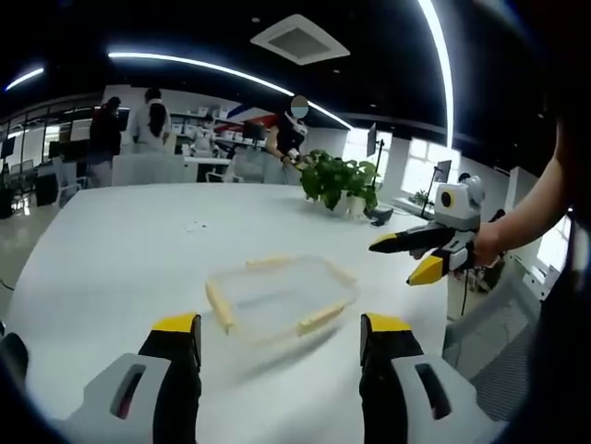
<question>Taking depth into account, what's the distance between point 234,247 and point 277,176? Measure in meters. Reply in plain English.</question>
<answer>The straight-line distance between point 234,247 and point 277,176 is 1.299 m.</answer>
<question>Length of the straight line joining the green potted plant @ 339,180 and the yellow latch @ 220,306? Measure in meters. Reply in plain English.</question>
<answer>The 3D distance between the green potted plant @ 339,180 and the yellow latch @ 220,306 comes to 0.694 m.</answer>
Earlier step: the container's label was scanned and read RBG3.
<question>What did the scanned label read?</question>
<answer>RBG3</answer>
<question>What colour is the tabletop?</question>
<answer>White</answer>
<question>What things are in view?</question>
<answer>A table, a clear container with pale yellow clips, grippers, a leafy plant, chairs, people and ceiling lights.</answer>
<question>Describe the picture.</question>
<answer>A clear container with pale yellow clips on its sides is at a table between two gripper fingers, while a hand holds another gripper at the right and people stand in the office behind.</answer>
